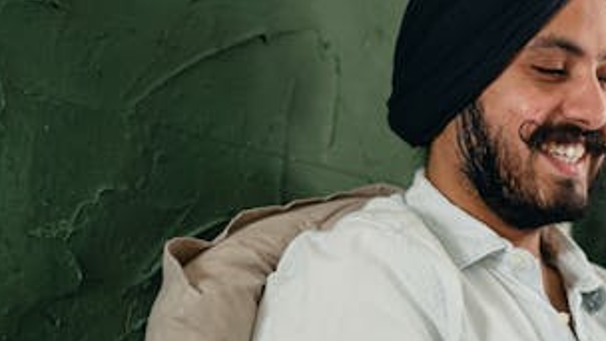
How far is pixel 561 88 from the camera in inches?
45.7

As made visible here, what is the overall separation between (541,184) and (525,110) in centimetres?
8

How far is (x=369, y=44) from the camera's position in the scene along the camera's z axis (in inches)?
61.2

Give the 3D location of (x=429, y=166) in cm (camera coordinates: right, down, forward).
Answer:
(15, 0, 126)

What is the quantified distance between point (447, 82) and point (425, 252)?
0.23m

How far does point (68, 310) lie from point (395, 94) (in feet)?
1.45

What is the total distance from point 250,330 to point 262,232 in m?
0.14

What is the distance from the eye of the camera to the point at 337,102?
1487mm

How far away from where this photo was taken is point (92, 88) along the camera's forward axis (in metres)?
1.16

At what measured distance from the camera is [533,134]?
3.79ft

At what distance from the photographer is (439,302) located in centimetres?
101

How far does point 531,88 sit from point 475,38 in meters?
0.08

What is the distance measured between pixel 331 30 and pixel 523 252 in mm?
486

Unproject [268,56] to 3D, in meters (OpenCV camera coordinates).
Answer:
(-0.04, -0.14, 1.37)

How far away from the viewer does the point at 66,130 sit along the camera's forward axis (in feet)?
3.71

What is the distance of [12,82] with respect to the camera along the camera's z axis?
108 centimetres

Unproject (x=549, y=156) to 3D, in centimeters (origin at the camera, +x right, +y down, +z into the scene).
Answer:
(27, -2, 116)

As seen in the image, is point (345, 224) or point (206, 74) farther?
point (206, 74)

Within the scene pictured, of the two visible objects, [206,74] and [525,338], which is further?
[206,74]

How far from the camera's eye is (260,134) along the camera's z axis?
135 cm
